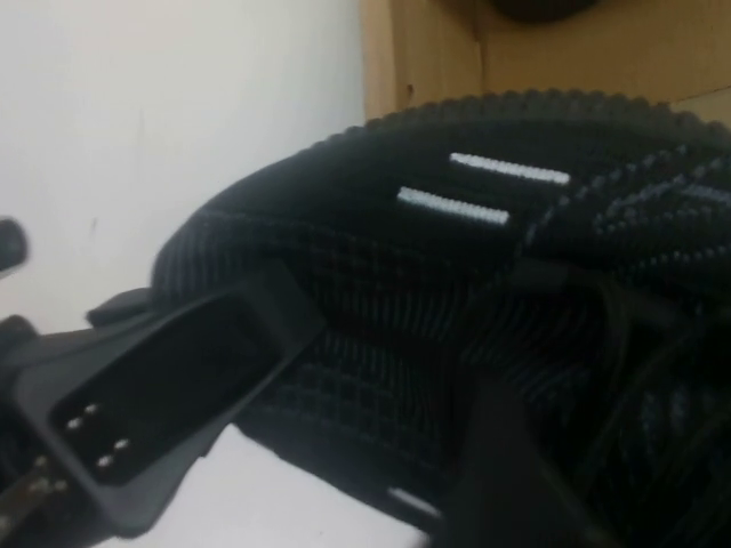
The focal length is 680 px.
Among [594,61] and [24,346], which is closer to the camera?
[24,346]

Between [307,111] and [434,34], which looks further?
[307,111]

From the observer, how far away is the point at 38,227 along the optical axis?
725 mm

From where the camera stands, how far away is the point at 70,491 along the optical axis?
0.559ft

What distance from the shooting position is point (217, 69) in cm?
63.2

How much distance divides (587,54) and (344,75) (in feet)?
0.66

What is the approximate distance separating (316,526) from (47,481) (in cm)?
35.4

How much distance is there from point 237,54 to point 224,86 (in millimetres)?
30

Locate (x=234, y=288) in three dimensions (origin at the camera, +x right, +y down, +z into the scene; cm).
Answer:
(-2.9, 0.2, 16.6)

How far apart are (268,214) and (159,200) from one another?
1.719 feet

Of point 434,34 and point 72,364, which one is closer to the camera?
point 72,364

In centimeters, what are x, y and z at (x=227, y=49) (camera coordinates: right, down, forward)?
(-11.6, -21.0, 62.6)

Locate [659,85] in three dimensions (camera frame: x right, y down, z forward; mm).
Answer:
(162, -105, 370)

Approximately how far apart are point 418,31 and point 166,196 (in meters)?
0.35

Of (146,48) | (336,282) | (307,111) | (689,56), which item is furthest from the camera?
(146,48)

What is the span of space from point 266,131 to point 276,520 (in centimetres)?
31.4

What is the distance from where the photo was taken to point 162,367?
0.17 metres

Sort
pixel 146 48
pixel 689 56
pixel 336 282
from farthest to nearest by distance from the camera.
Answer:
1. pixel 146 48
2. pixel 689 56
3. pixel 336 282

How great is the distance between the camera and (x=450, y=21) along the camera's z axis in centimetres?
41.5

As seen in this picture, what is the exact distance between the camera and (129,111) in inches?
27.16

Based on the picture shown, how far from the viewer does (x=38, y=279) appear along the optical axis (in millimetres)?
711

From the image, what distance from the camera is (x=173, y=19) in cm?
68.3

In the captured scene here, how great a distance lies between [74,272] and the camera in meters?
0.69
